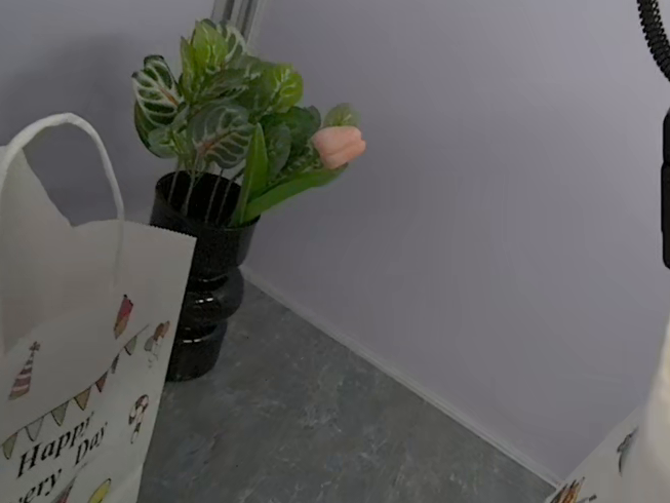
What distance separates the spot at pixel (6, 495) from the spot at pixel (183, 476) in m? 0.270 m.
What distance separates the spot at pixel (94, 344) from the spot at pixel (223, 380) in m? 0.355 m.
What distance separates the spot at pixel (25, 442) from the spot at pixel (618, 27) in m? 0.590 m.
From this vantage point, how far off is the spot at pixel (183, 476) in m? 0.673 m.
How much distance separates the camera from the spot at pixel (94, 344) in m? 0.435 m.
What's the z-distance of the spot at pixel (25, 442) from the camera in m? 0.418 m.
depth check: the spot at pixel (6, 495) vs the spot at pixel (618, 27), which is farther The spot at pixel (618, 27).
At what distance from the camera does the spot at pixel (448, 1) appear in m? 0.749 m.
